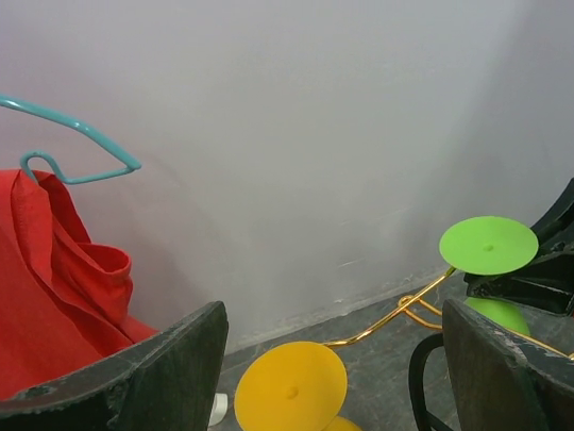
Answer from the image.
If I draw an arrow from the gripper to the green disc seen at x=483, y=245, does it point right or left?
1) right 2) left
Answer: 1
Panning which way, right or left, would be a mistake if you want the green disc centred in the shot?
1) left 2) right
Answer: 1
